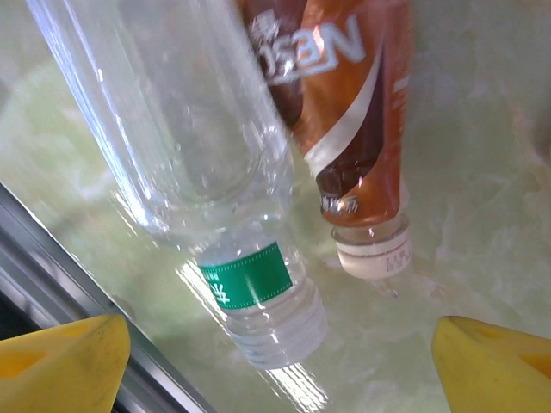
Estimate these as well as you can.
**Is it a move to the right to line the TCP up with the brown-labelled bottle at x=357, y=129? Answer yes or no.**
yes

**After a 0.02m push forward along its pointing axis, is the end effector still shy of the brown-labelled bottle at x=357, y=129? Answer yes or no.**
yes

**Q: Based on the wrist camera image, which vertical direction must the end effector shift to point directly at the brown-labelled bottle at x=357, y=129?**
up

